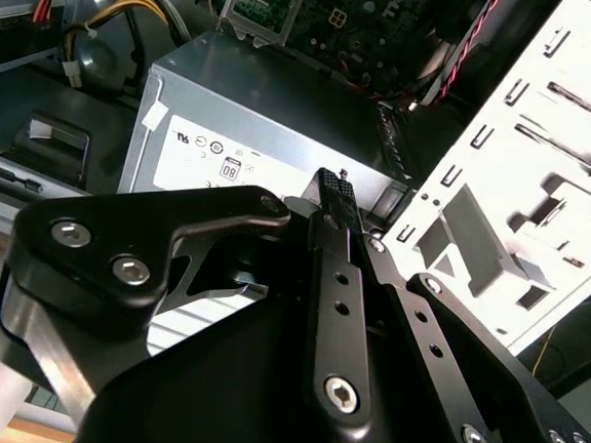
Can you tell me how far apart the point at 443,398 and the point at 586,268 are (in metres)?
0.460

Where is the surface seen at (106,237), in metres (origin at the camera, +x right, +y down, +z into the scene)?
(-0.036, 0.003, 0.077)

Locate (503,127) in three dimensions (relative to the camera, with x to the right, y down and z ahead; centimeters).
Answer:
(9.1, -4.1, 17.5)

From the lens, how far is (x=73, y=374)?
0.066 meters

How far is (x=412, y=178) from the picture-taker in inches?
8.68

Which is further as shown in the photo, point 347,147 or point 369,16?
point 369,16

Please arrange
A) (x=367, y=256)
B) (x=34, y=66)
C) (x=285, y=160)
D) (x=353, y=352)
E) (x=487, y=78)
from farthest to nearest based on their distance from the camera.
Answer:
(x=34, y=66) > (x=285, y=160) > (x=487, y=78) > (x=367, y=256) > (x=353, y=352)

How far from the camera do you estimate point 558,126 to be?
340mm

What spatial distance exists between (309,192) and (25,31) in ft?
0.806

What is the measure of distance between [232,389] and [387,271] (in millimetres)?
64

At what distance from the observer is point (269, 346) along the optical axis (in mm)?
77

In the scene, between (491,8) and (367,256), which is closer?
(367,256)

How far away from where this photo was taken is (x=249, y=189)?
118mm

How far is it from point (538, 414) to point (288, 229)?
0.076m

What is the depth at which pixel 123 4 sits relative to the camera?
10.18 inches

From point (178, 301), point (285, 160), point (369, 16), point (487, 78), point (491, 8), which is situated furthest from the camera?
point (369, 16)

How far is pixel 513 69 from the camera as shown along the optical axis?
0.533ft

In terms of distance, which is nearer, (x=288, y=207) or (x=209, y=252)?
(x=209, y=252)

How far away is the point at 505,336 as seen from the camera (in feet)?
1.605

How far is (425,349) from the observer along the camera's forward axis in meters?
0.082

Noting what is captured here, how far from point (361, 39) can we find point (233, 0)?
0.095m

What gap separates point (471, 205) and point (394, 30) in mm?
152

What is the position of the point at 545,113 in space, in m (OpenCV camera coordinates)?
(0.211, -0.091, 0.335)
